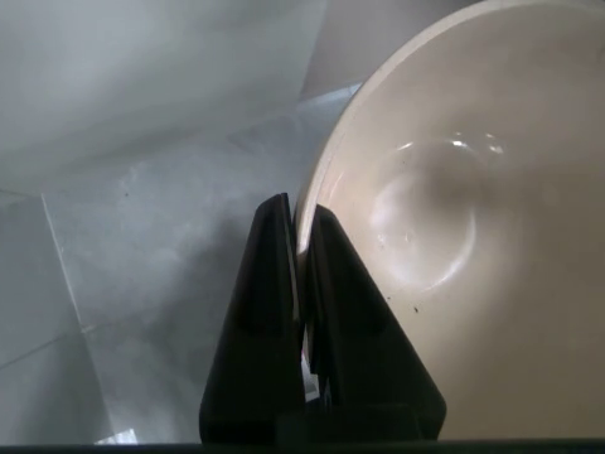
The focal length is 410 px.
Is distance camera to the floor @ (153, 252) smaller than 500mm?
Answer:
No
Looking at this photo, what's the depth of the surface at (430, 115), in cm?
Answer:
Depth: 15.8cm.
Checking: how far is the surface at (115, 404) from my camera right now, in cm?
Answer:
Maybe 64.9cm.
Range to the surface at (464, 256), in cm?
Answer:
I'd estimate 18.4cm.
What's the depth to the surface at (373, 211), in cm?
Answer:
Somewhere near 17.1cm.
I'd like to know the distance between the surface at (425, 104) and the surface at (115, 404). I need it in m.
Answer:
Estimated: 0.696m.
